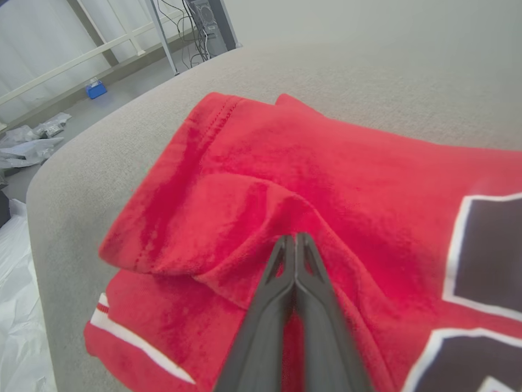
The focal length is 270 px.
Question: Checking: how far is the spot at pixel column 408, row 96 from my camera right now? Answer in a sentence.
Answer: Measured from the camera, the spot at pixel column 408, row 96 is 22.3 centimeters away.

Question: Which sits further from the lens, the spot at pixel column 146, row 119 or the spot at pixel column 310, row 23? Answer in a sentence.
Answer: Between the spot at pixel column 146, row 119 and the spot at pixel column 310, row 23, the one that lies farther from the camera is the spot at pixel column 310, row 23.

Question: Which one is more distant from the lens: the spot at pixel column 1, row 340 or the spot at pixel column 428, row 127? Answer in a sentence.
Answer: Between the spot at pixel column 428, row 127 and the spot at pixel column 1, row 340, the one that lies farther from the camera is the spot at pixel column 1, row 340.

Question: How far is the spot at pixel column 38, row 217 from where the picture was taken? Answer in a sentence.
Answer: The distance from the camera to the spot at pixel column 38, row 217 is 31.8 centimeters.

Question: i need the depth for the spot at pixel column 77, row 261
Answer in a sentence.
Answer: The camera's distance to the spot at pixel column 77, row 261 comes out to 23.2 centimeters.

